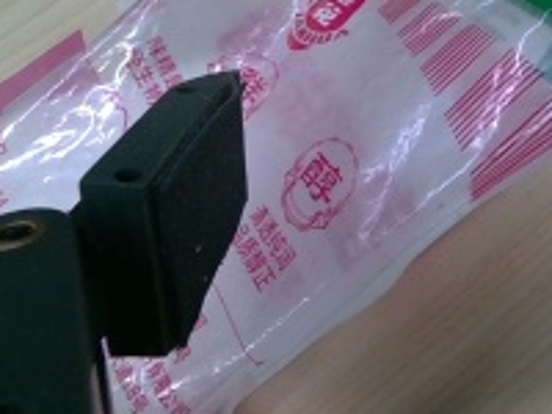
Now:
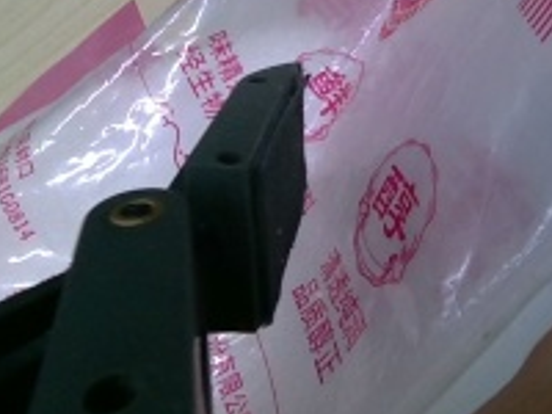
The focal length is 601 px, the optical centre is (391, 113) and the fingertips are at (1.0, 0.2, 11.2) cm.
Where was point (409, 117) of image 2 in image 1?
[331, 120]
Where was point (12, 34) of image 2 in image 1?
out of view
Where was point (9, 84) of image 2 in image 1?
out of view
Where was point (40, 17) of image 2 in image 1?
out of view
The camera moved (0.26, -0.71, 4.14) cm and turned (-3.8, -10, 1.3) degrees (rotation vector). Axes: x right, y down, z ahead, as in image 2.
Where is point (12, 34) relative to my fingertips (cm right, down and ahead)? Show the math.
In image 1: out of view, so can't triangulate
Depth by eye ≈ 22.5 cm
Right of the camera = (x - centre x) · depth / focal length = (12 - 391) · 22.5 / 601 = -14.2 cm
Down from the camera = (y - centre y) · depth / focal length = (34 - 113) · 22.5 / 601 = -3.0 cm
Offset = (right, down, depth) - fingertips = (-14.2, -3.0, 22.5) - (1.0, 0.2, 11.2) = (-15.2, -3.2, 11.3) cm
Between the fingers? no
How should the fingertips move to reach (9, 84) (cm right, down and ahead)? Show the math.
In image 1: out of view, so can't triangulate
Depth by eye ≈ 21.1 cm
Right of the camera = (x - centre x) · depth / focal length = (9 - 391) · 21.1 / 601 = -13.4 cm
Down from the camera = (y - centre y) · depth / focal length = (84 - 113) · 21.1 / 601 = -1.0 cm
Offset = (right, down, depth) - fingertips = (-13.4, -1.0, 21.1) - (1.0, 0.2, 11.2) = (-14.4, -1.2, 9.9) cm
Between the fingers? no
